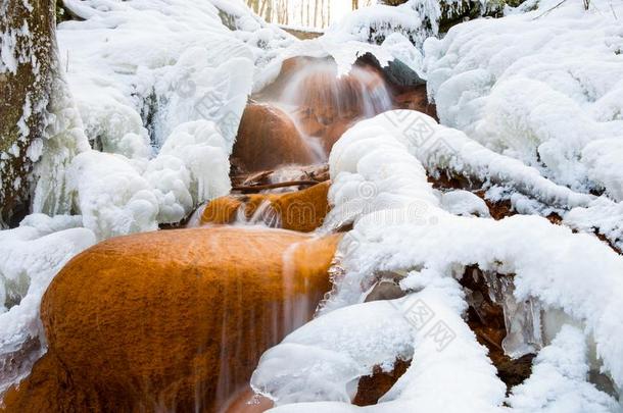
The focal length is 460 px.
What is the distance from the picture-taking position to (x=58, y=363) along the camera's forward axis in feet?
8.89

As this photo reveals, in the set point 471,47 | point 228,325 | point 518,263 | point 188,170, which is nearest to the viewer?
point 518,263

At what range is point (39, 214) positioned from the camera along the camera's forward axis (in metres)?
3.61

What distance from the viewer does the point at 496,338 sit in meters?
1.93

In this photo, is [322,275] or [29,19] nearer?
[322,275]

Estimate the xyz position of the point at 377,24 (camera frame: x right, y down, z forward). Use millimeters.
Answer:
(1307, -3606, 9062)

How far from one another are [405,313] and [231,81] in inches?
185

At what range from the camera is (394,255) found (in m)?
2.18

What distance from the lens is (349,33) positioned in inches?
361

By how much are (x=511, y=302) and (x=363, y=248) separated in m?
0.85

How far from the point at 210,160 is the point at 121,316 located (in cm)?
227

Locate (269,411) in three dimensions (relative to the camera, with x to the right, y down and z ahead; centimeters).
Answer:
(-13, 64, 143)

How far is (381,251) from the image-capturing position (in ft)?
7.55

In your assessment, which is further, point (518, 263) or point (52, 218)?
point (52, 218)

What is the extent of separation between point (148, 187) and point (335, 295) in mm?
2137

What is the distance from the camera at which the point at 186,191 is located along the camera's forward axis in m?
4.29

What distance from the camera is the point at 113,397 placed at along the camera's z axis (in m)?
2.61

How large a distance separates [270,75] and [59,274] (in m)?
5.94

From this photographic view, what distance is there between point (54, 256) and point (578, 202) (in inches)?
135

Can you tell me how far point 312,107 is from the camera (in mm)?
7605

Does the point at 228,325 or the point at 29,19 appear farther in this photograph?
the point at 29,19

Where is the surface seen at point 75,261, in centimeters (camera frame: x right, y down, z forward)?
(-139, 32, 268)

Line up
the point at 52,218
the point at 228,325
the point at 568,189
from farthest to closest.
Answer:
the point at 52,218 > the point at 568,189 > the point at 228,325
